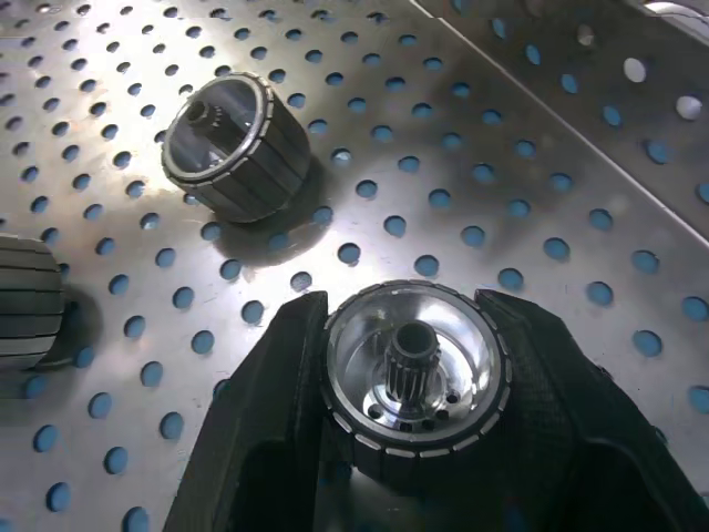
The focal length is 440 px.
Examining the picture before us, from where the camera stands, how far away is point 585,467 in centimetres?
6.2

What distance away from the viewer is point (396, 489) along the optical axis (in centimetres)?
9.2

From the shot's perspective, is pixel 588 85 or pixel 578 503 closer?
pixel 578 503

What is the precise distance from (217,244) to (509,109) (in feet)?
0.330

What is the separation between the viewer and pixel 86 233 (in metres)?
0.140

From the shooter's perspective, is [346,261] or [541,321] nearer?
[541,321]

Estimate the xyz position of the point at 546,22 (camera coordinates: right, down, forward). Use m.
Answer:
(0.054, -0.070, 0.120)

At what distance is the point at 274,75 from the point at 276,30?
2.2 cm

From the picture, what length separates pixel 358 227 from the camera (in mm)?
128

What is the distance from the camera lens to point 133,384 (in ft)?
0.379

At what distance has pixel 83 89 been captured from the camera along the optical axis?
0.171 meters

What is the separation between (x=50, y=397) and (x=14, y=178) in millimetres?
88

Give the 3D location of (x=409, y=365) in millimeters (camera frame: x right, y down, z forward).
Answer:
(10, 17, 79)

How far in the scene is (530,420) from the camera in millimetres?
75

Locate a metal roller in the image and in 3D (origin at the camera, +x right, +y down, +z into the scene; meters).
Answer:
[414,378], at (0.011, 0.020, 0.081)

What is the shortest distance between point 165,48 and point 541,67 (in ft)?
0.473

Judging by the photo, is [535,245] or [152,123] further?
[152,123]

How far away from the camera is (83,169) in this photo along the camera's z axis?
0.153 metres
